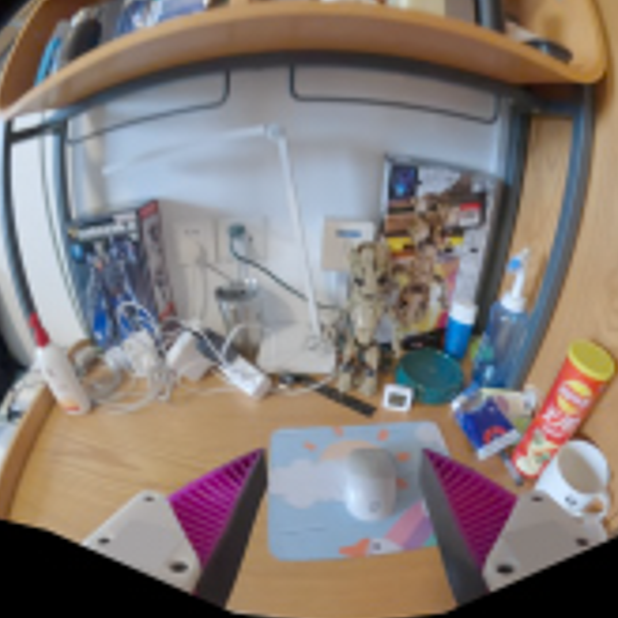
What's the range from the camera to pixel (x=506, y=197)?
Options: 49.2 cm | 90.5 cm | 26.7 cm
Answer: 49.2 cm
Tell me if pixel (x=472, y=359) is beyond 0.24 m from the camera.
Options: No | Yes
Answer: Yes
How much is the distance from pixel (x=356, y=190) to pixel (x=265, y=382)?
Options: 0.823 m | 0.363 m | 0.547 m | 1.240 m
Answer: 0.363 m
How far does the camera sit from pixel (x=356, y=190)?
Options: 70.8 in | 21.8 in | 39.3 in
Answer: 21.8 in
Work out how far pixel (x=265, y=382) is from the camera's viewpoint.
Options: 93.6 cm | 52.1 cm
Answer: 52.1 cm
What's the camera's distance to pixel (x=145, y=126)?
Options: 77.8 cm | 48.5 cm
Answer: 48.5 cm
